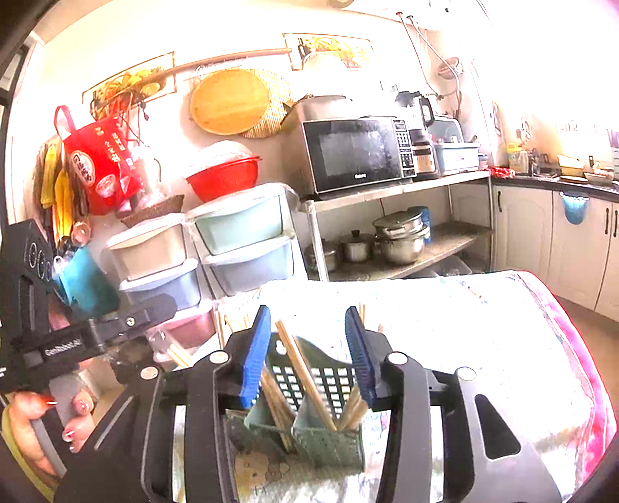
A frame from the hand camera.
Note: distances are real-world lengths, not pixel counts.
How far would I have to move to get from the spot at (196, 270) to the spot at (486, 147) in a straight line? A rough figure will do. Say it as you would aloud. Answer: seventy-four inches
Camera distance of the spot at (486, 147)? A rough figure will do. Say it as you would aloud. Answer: forty-seven inches
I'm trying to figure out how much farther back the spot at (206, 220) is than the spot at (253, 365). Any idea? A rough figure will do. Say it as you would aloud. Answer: twenty-five inches
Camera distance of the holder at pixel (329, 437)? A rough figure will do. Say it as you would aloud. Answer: seven inches
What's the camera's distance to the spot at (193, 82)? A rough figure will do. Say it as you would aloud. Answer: thirty-two inches
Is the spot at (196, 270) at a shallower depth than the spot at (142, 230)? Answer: no
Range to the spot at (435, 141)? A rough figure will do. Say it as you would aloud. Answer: thirty-nine inches
